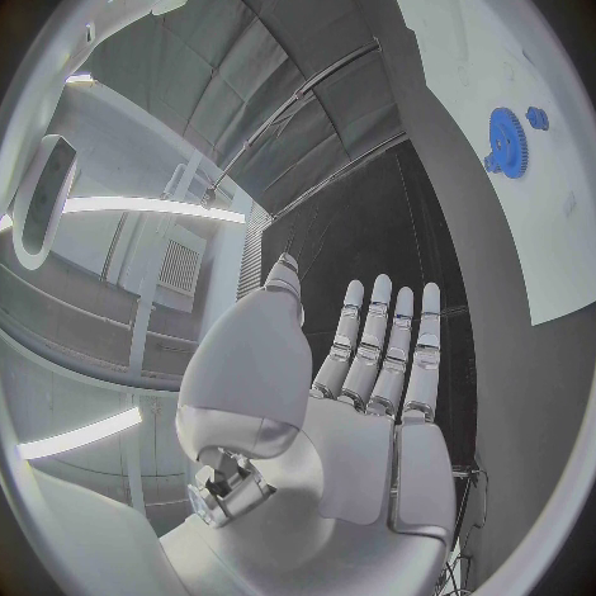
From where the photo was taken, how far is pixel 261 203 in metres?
1.36

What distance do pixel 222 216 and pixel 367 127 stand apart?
1.35 metres

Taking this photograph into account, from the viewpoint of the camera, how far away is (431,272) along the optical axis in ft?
2.01

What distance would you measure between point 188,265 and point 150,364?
1.02 metres

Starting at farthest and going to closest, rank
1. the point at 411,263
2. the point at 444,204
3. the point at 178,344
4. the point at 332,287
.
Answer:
the point at 178,344
the point at 332,287
the point at 411,263
the point at 444,204

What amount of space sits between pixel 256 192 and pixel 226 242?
2.754ft

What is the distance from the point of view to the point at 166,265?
164.7cm

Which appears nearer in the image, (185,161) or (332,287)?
(332,287)

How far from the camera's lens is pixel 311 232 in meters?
1.05

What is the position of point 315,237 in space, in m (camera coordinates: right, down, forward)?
(0.103, -0.295, 1.024)

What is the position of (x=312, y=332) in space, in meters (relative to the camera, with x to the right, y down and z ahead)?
(0.076, 0.146, 0.900)

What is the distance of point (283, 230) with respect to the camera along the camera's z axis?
123.2 centimetres

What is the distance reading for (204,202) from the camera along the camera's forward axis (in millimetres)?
936

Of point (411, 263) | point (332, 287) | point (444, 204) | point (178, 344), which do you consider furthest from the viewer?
point (178, 344)

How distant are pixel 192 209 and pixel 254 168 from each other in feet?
2.12

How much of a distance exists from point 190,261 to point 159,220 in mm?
583

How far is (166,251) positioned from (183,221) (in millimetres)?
425

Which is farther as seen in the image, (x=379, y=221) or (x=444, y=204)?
(x=379, y=221)

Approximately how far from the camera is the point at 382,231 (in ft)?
2.51

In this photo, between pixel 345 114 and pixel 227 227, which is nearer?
pixel 345 114

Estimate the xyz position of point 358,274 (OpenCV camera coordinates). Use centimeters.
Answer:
(29.1, -9.2, 80.4)

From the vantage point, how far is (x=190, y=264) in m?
1.88

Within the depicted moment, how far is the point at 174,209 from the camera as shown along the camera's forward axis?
1219 mm
